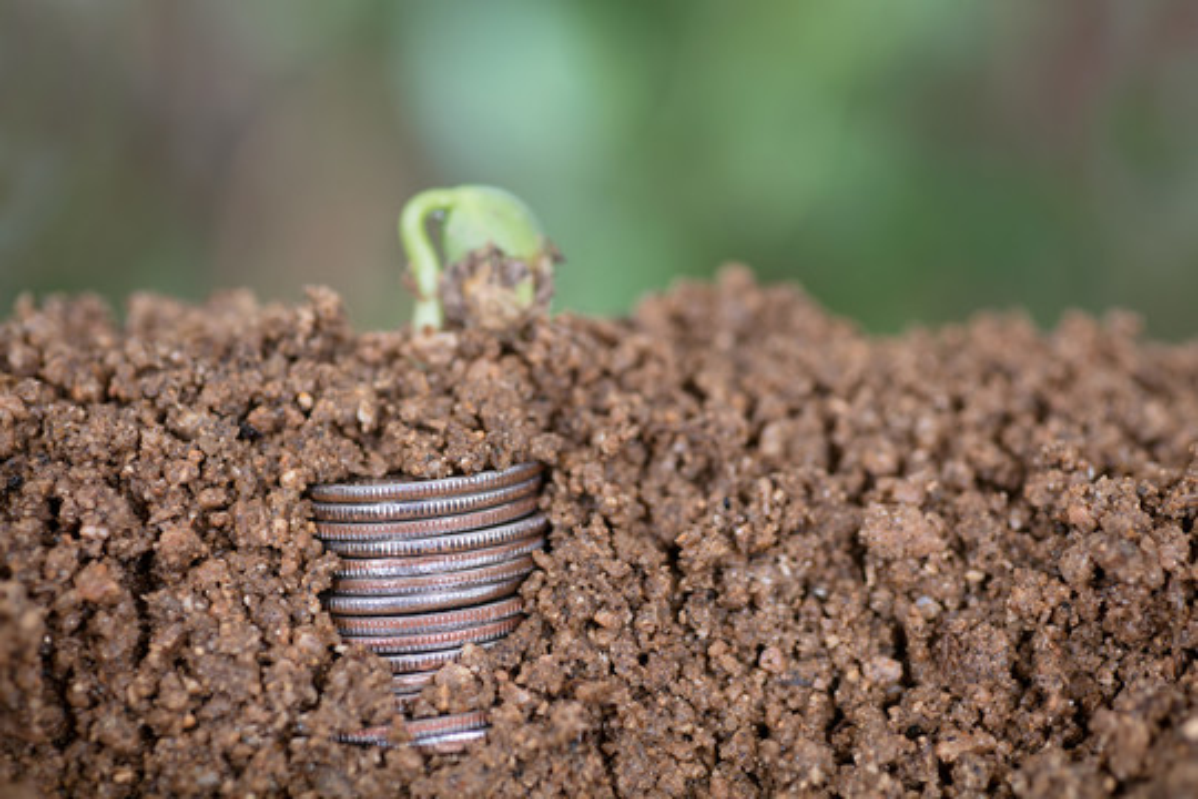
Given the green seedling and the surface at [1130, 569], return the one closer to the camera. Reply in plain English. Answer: The surface at [1130, 569].
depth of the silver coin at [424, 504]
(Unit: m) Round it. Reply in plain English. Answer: Its depth is about 0.15 m.
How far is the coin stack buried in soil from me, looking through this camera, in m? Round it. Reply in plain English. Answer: The coin stack buried in soil sits about 0.16 m away.
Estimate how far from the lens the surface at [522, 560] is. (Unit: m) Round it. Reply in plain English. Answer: 0.16 m, roughly.
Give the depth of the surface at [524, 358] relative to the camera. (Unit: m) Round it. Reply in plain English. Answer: The depth is 0.17 m.
